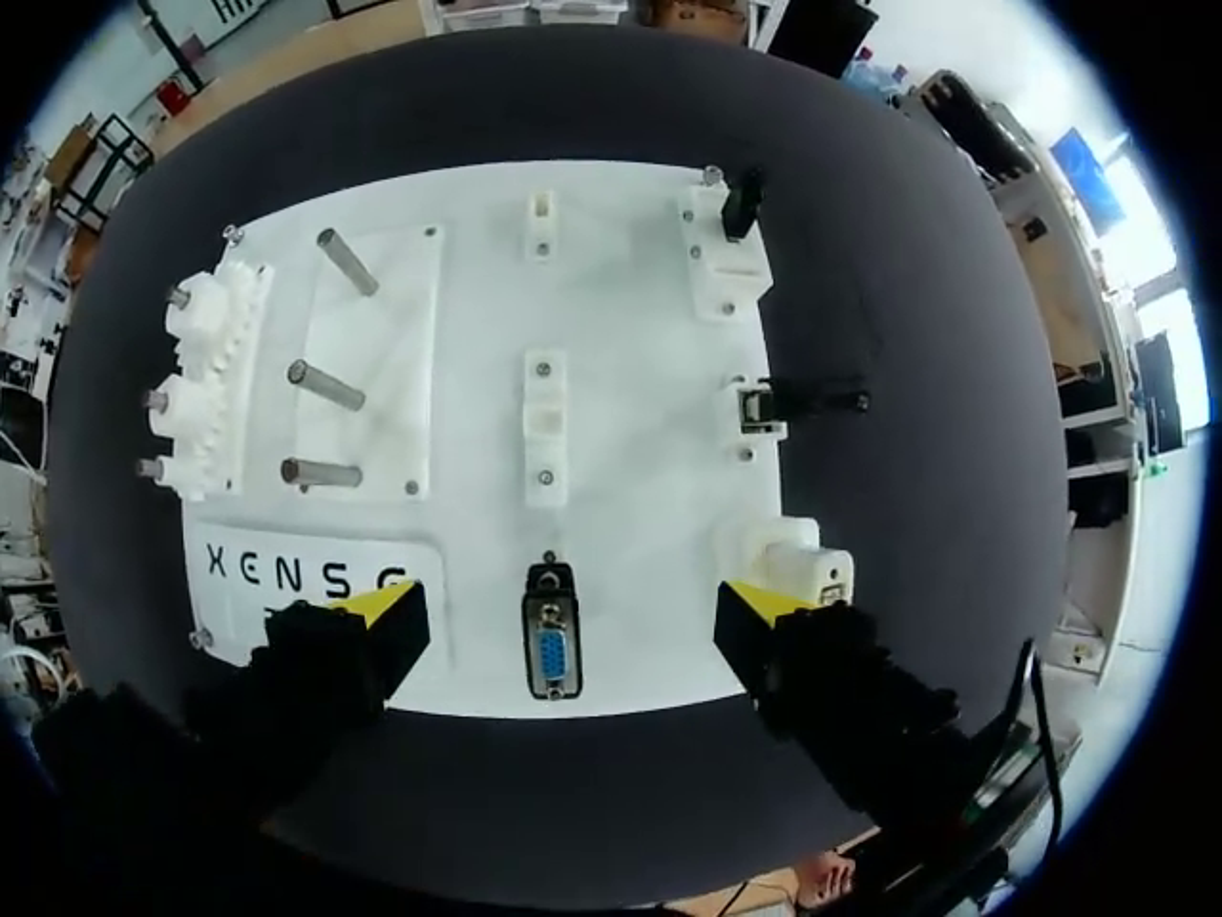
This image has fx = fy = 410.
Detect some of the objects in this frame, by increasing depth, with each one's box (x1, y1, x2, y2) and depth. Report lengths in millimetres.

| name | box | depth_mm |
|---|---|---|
| metal peg | [281, 458, 363, 487] | 94 |
| white plastic connector | [756, 541, 853, 608] | 94 |
| metal peg | [286, 359, 367, 413] | 97 |
| metal peg | [317, 227, 380, 296] | 104 |
| white plastic holder | [716, 516, 855, 608] | 114 |
| white plastic holder | [678, 183, 773, 323] | 143 |
| white plastic holder | [523, 350, 569, 508] | 149 |
| white assembly board | [183, 162, 781, 718] | 150 |
| white plastic holder | [525, 191, 558, 264] | 152 |
| white plastic holder | [714, 374, 789, 462] | 153 |

